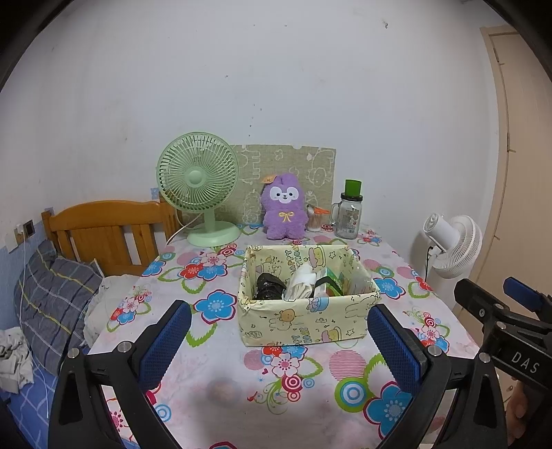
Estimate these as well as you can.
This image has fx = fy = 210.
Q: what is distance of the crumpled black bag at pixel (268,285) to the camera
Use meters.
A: Approximately 0.366 meters
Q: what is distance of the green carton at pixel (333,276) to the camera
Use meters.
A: Approximately 0.336 meters
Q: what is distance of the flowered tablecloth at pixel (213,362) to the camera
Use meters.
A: Approximately 0.262 meters
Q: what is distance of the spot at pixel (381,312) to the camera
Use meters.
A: Approximately 0.095 meters
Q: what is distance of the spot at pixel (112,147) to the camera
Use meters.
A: Approximately 0.588 meters
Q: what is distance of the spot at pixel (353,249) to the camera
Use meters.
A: Approximately 0.601 meters
